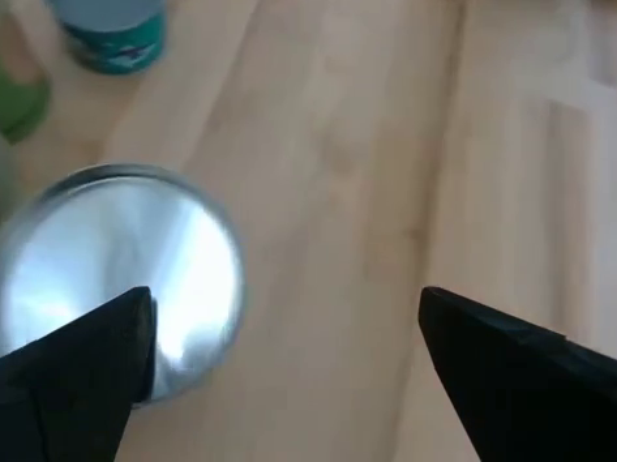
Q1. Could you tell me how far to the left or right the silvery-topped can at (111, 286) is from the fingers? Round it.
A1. 5 centimetres left

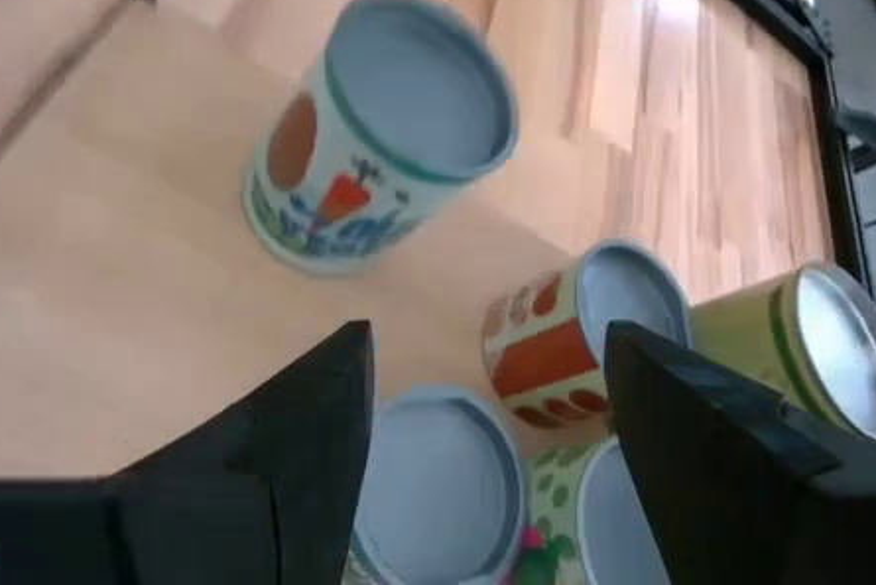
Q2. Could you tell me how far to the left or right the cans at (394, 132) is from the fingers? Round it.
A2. 2 centimetres left

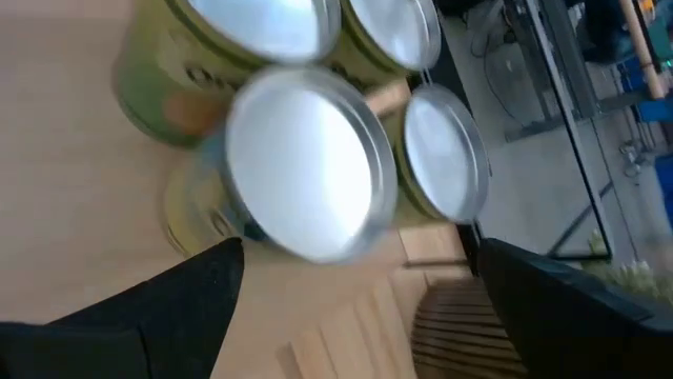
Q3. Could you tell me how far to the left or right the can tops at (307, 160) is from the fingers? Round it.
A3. 2 centimetres left

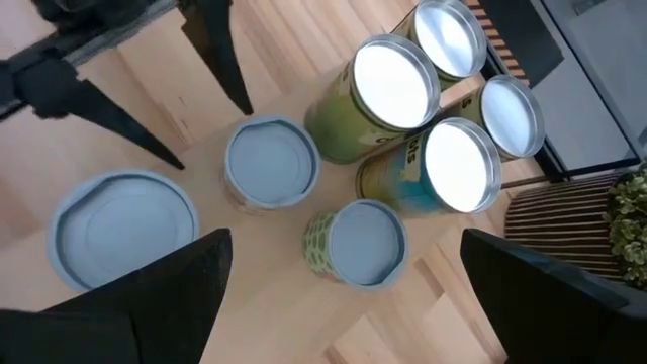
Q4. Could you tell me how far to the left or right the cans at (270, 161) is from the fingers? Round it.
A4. 5 centimetres left

